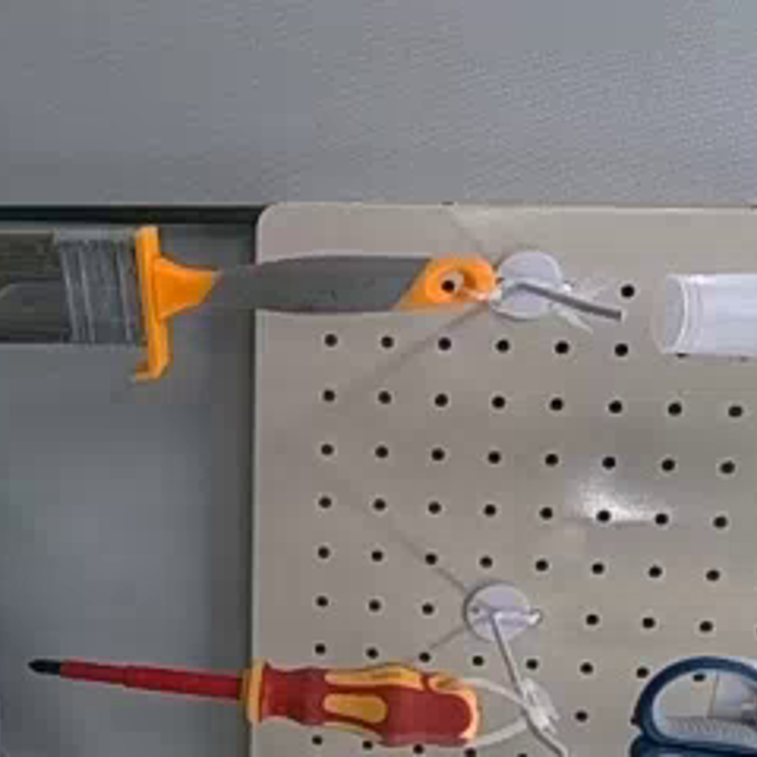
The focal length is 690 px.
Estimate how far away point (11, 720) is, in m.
0.447
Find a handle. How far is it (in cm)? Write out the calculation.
Location: (402, 704)
Edges: (247, 703), (477, 708)
Apparent size = sqrt((477 - 247)^2 + (708 - 703)^2) = 230 px
Physical size: about 9.8 cm
Distance from the camera = focal length * physical size / apparent size = 690 * 9.8 / 230 = 29.4 cm
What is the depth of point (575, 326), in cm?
35.3
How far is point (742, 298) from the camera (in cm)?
24.0
